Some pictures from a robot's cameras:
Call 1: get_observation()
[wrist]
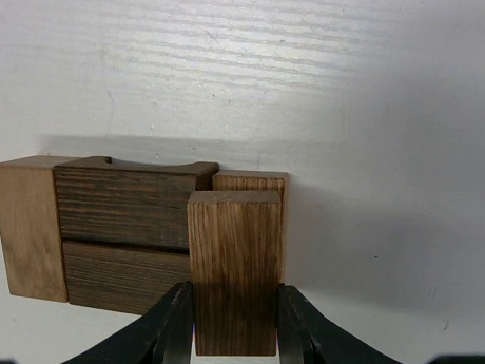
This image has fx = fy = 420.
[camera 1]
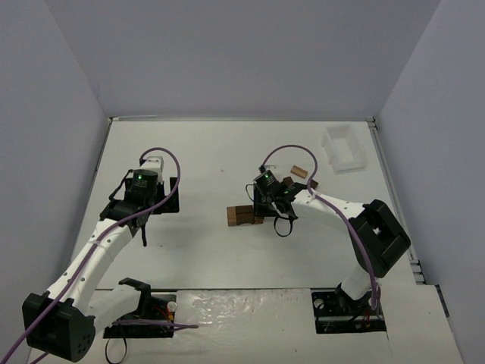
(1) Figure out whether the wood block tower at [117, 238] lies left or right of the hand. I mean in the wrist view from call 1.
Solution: Pretty sure it's left.
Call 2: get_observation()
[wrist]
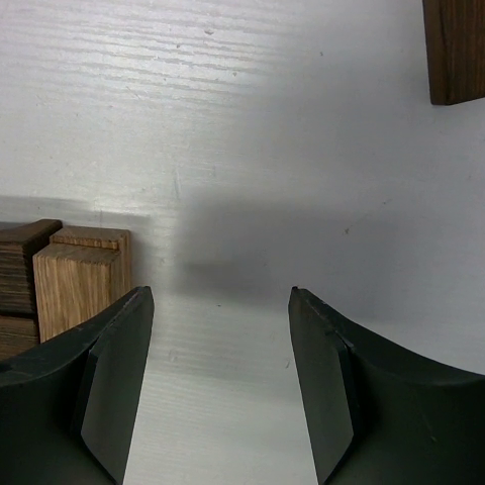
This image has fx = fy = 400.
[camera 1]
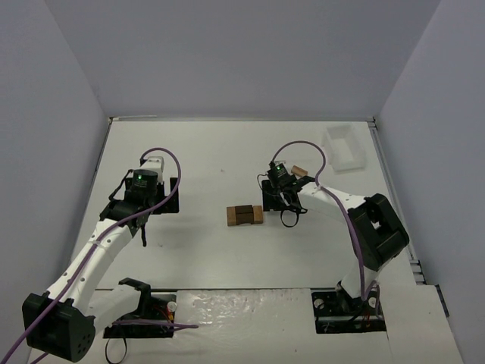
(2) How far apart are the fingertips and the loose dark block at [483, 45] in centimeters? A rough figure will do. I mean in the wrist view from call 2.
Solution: Around 12 cm, I'd say.
